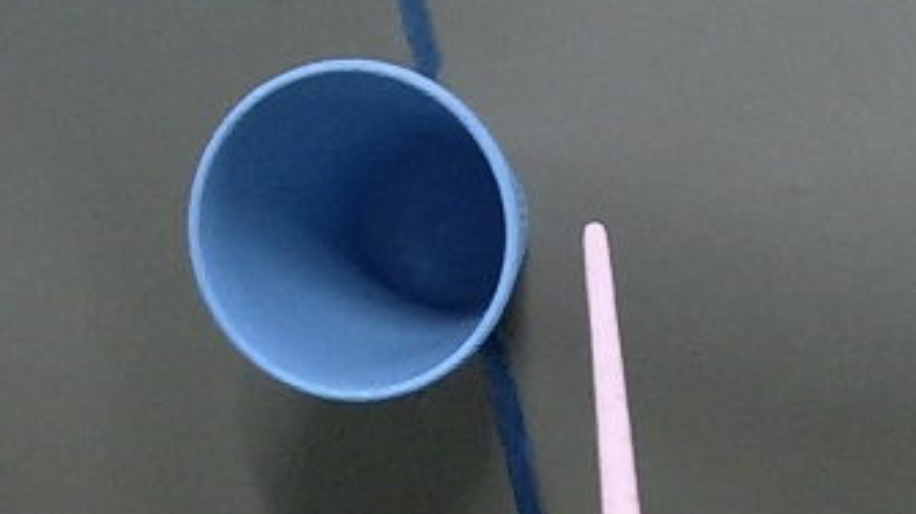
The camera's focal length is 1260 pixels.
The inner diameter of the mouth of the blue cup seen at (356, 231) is 77 mm.
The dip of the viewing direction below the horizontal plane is 78°.
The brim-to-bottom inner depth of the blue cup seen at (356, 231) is 106 mm.
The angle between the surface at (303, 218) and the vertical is 8°.
